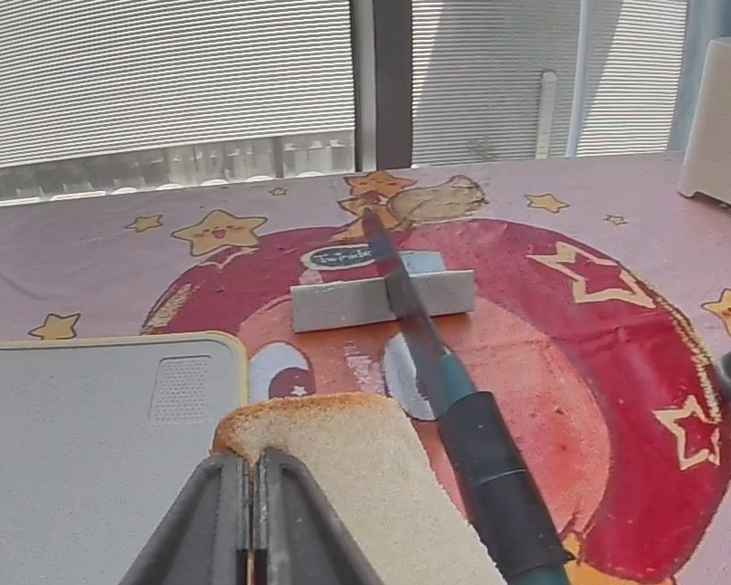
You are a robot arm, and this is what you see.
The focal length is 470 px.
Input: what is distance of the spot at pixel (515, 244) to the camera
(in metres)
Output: Roughly 0.399 metres.
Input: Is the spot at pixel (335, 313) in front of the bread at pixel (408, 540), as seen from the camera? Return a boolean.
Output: False
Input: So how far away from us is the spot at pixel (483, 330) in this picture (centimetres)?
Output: Roughly 30.8 centimetres.
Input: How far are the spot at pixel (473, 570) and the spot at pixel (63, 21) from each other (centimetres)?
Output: Roughly 92.1 centimetres.
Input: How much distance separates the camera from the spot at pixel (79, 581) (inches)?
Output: Roughly 6.1 inches.
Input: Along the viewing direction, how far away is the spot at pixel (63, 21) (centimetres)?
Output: Roughly 62.6 centimetres.
